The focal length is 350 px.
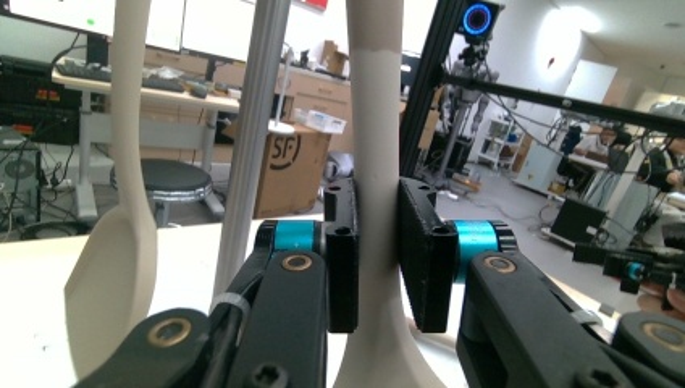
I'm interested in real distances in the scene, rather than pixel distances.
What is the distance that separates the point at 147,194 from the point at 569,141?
4.543 metres

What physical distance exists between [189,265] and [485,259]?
1.367ft

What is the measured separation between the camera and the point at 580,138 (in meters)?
4.053

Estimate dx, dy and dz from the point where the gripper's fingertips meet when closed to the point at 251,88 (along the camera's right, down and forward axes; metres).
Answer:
(-0.061, -0.066, 0.083)

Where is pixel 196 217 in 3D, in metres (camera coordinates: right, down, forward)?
(-0.779, 0.127, 1.862)

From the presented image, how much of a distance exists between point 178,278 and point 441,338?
1.000ft

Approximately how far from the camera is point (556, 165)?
4053 millimetres

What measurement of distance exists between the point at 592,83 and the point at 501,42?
1.564 m

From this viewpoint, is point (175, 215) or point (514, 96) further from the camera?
point (175, 215)

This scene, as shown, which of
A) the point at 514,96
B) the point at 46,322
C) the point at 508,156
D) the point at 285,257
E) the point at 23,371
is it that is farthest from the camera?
the point at 508,156

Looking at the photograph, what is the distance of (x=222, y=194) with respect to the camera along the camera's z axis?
216.0 cm

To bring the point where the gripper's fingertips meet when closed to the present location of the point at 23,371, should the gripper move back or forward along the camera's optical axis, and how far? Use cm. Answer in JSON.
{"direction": "forward", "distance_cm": 14.2}

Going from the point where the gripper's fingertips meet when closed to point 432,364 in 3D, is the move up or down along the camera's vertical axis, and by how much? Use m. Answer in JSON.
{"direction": "down", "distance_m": 0.173}

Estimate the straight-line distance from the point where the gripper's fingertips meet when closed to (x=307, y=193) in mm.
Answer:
2143

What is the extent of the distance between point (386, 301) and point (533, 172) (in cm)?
479.6

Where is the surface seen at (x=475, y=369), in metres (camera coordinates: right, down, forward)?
(0.026, 0.035, 0.069)

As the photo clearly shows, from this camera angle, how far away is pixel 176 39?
63.50 inches

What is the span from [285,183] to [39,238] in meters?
1.125

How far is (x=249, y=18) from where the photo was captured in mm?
1844

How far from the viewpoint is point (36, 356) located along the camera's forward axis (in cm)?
26.7

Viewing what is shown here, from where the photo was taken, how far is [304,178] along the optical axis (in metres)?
2.166

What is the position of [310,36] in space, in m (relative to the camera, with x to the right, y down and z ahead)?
(-0.297, -1.466, 3.263)

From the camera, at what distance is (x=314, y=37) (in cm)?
328.4

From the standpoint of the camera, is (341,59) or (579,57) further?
(579,57)

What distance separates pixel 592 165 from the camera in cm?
362.2

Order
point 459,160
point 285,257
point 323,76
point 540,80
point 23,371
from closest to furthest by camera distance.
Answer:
1. point 285,257
2. point 23,371
3. point 323,76
4. point 459,160
5. point 540,80

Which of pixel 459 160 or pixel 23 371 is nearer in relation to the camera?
pixel 23 371
